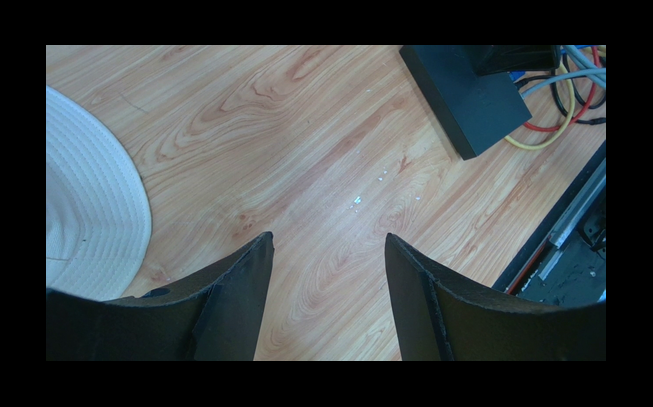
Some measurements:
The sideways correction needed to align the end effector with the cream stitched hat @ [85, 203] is 18.9 cm to the left.
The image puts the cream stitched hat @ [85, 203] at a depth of 21.7 cm.
